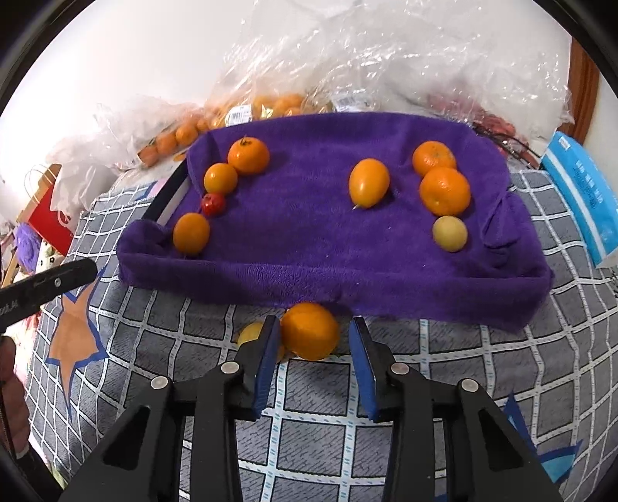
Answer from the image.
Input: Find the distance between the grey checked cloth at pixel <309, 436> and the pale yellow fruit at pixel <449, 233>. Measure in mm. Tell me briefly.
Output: About 151 millimeters.
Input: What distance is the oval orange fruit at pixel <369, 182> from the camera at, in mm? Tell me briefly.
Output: About 167 millimeters.
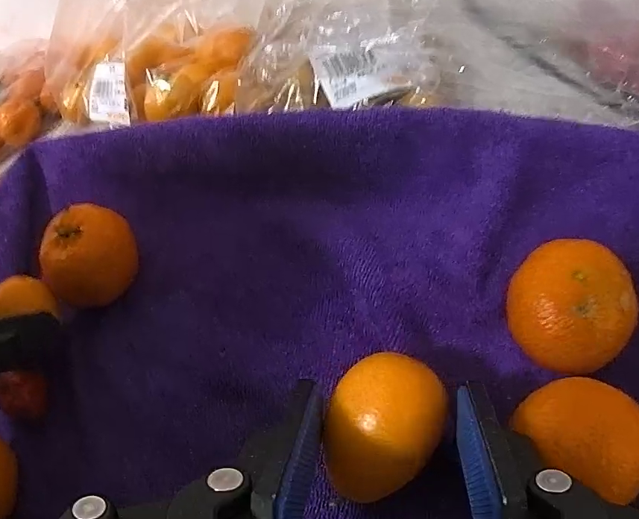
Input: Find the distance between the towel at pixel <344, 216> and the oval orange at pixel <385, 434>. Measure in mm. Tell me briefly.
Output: About 99 millimeters.
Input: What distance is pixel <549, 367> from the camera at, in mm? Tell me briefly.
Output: About 121 millimeters.
